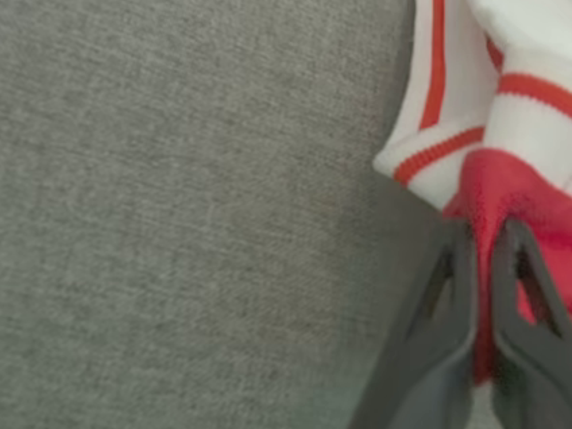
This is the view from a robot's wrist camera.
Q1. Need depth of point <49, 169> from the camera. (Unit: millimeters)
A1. 134 mm from the camera.

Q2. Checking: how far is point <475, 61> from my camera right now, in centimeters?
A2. Around 15.9 cm.

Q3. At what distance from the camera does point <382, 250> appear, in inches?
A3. Maybe 5.9 in.

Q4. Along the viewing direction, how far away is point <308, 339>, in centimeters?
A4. The depth is 13.9 cm.

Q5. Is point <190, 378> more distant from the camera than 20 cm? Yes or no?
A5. no

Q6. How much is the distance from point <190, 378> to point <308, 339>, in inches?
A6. approx 0.9 in

